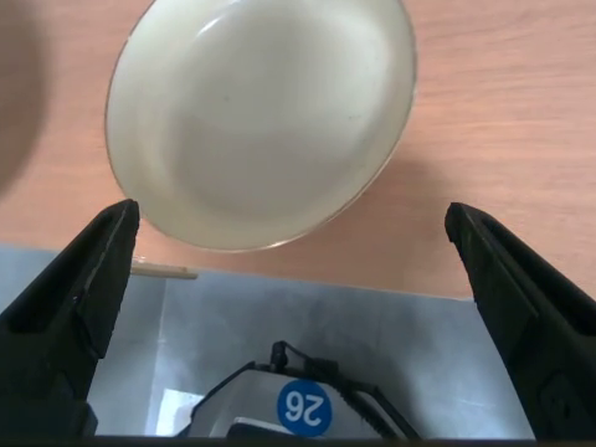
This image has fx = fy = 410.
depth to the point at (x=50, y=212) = 24.0 centimetres
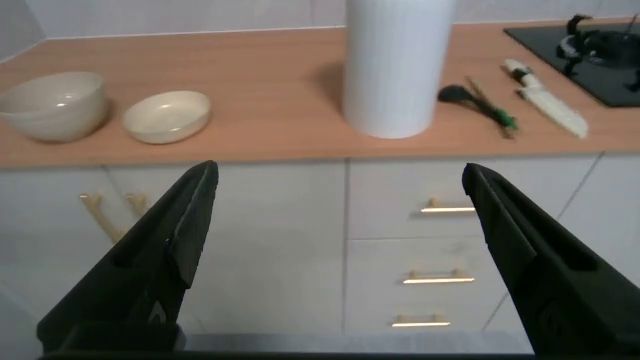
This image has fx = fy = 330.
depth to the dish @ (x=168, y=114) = 57.3 centimetres
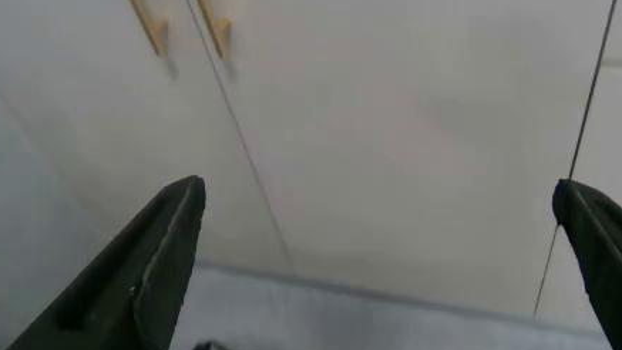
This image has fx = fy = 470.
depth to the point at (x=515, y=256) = 59.5 centimetres
